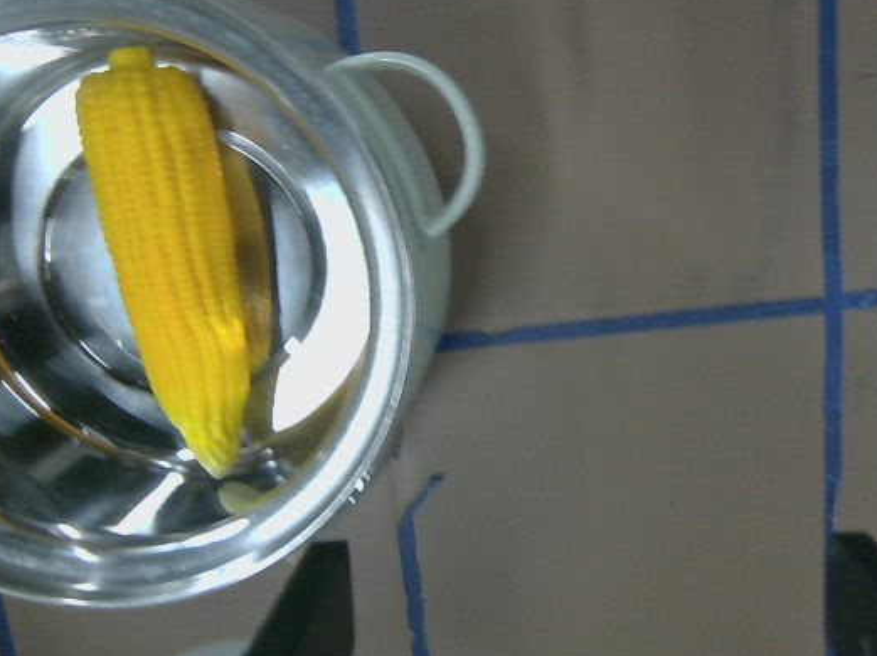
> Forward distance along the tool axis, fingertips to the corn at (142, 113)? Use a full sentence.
Along the tool axis, the corn at (142, 113) sits beyond the tool tip by 15.4 cm.
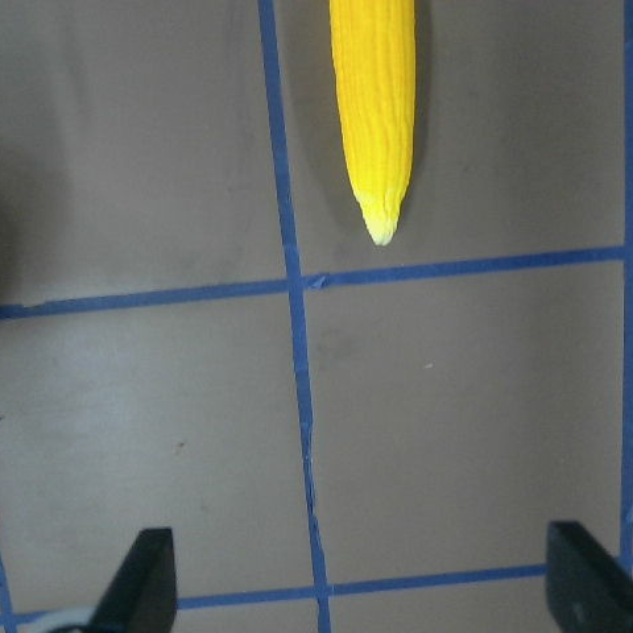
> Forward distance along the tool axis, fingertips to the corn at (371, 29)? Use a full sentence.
Along the tool axis, the corn at (371, 29) sits beyond the tool tip by 21.0 cm.
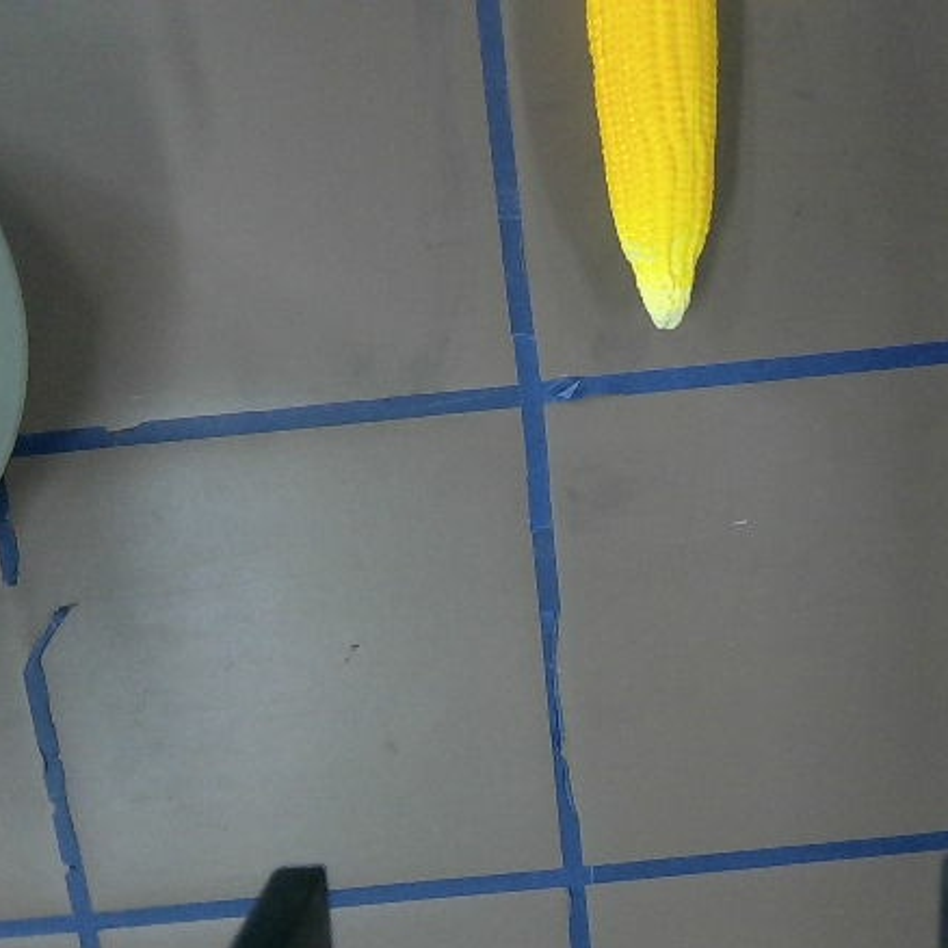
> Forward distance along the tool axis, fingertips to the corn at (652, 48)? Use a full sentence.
Along the tool axis, the corn at (652, 48) sits beyond the tool tip by 23.5 cm.
